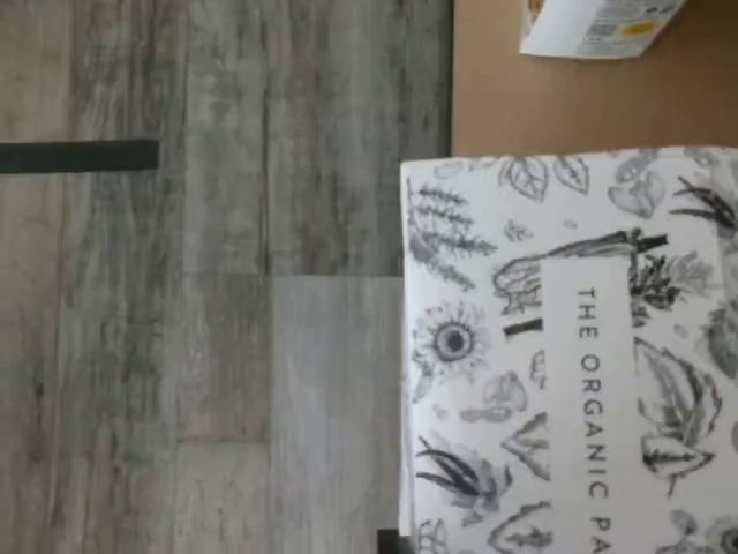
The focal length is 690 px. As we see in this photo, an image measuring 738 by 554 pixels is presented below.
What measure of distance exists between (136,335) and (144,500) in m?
0.094

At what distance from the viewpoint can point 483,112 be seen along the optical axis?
0.339 m

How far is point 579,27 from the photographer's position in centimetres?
30.2

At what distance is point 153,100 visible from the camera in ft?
1.374

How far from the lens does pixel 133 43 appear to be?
0.422m

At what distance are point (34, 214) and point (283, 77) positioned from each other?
169 mm

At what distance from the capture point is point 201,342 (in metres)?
0.406

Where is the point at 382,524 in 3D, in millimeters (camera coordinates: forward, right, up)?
(397, 2, -133)

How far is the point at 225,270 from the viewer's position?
1.342ft

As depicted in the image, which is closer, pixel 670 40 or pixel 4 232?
pixel 670 40

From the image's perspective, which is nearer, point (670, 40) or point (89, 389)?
point (670, 40)

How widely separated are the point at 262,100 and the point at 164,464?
0.220 meters

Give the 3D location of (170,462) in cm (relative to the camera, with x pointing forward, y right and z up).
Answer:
(40.1, -12.0, -9.9)

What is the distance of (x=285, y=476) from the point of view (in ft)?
1.310

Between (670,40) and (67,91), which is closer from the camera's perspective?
(670,40)

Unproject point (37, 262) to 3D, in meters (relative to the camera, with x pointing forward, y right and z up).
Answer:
(0.413, -0.201, 0.016)

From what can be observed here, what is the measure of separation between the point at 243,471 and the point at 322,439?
1.90 inches

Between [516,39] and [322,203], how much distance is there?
0.142 m

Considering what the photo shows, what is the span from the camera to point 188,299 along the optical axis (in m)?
0.408

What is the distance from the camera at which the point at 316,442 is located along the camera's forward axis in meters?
0.401

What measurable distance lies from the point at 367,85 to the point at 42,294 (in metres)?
0.228
